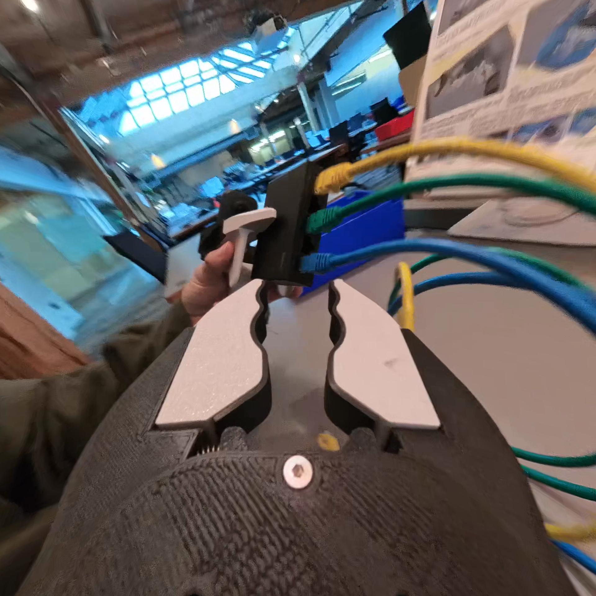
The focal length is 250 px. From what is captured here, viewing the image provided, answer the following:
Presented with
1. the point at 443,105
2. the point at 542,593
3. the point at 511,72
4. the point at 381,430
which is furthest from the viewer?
the point at 443,105

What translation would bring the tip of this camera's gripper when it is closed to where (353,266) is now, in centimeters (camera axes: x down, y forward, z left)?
(-5.9, 39.1, -11.9)

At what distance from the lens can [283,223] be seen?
0.579ft

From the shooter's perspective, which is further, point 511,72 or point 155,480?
point 511,72

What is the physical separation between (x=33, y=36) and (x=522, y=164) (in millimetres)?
5493

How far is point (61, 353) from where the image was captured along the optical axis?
73.4 cm

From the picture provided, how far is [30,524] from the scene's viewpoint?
0.224m

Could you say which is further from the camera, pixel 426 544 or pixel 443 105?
pixel 443 105

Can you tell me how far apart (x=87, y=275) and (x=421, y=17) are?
5883 mm

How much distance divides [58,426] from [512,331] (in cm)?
51.4

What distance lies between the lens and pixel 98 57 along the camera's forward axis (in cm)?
362.3

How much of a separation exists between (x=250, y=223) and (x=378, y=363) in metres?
0.144

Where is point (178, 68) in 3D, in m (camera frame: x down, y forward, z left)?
(-4.386, 4.784, 2.278)

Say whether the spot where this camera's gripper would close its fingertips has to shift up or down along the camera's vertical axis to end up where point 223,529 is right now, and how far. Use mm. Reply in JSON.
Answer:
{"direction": "down", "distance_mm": 48}

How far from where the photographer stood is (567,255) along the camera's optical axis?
32.8 cm

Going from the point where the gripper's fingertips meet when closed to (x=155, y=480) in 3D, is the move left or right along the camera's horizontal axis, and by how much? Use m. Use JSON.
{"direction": "left", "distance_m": 0.028}

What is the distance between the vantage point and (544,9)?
288 millimetres

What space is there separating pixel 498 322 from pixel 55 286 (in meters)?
5.877

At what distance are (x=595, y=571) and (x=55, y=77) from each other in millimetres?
5852

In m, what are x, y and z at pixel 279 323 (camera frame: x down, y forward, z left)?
(0.050, 0.482, 0.035)

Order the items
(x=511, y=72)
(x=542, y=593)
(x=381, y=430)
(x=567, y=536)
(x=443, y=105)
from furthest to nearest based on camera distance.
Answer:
(x=443, y=105) > (x=511, y=72) > (x=567, y=536) > (x=381, y=430) > (x=542, y=593)

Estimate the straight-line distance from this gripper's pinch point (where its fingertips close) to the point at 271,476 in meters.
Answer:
0.105

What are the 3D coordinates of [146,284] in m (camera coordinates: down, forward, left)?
(-0.262, 4.860, 2.953)

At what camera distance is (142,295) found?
14.336ft

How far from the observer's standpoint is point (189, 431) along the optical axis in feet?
0.200

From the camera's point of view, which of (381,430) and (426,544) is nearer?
(426,544)

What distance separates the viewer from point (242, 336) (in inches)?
3.50
